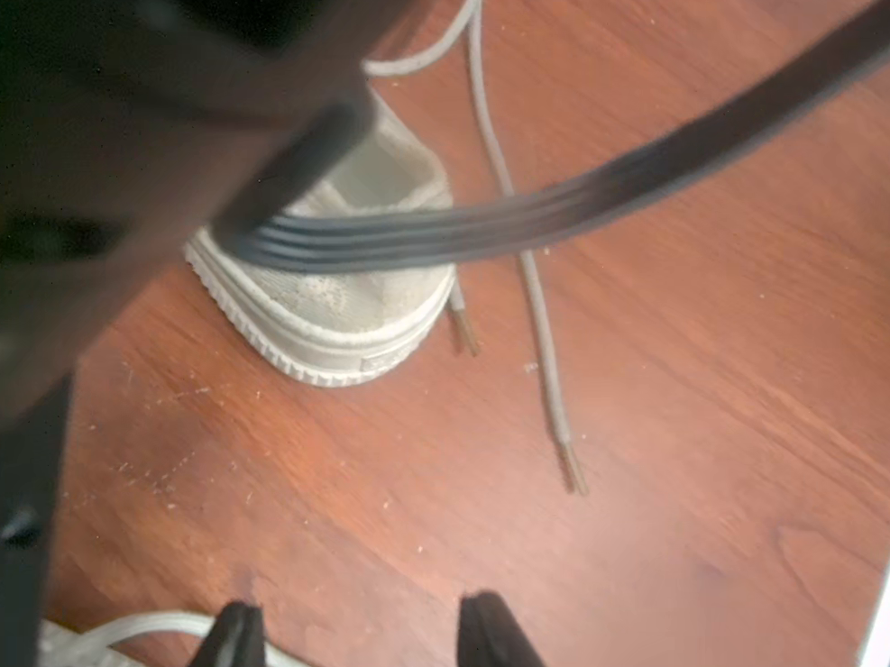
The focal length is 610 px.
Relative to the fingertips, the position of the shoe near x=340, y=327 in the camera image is higher.
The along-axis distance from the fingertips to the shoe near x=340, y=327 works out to 9.4 cm.
